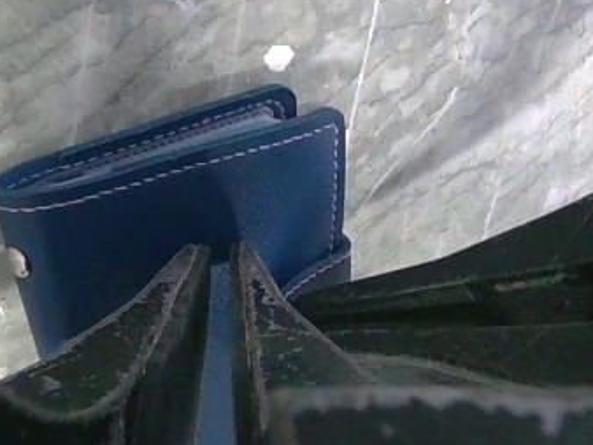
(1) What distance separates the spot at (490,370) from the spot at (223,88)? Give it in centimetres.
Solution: 8.1 cm
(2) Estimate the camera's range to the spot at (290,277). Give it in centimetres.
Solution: 16.9 cm
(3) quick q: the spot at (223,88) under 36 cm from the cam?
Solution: yes
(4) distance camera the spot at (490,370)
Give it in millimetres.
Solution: 129 mm
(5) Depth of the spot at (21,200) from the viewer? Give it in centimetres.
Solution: 12.3 cm
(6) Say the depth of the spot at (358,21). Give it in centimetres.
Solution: 16.9 cm
